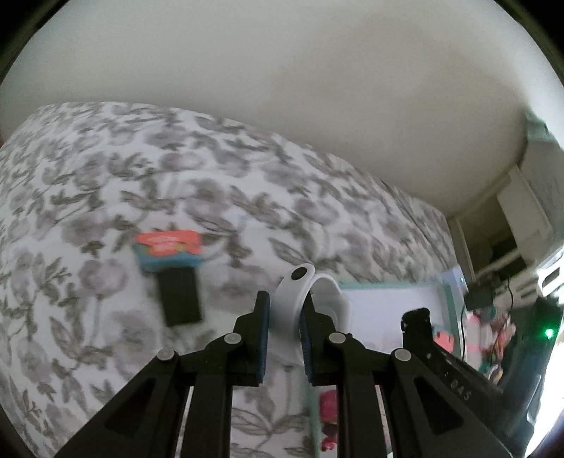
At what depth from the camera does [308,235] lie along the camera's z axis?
0.907 ft

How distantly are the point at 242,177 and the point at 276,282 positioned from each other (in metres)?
0.16

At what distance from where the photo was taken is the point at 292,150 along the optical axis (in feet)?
1.18

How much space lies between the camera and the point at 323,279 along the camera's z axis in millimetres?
125

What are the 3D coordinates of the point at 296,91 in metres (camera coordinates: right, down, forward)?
(0.029, -0.281, 0.333)

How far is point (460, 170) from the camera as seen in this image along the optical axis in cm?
39.1

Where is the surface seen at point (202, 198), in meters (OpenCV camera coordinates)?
(-0.099, -0.055, 0.259)

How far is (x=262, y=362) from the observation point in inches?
2.83

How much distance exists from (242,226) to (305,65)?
30.9cm

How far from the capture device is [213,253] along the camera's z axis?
233 mm

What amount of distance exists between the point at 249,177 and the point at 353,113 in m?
0.25

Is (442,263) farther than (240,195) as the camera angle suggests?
Yes

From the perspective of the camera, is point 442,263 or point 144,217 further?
point 442,263

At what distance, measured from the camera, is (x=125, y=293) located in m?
0.18

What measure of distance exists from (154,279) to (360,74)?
1.468 feet

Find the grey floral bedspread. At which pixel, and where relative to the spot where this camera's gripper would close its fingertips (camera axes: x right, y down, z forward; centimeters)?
[106, 176], offset (-25.0, -12.9, 9.4)

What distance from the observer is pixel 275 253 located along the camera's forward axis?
256 millimetres
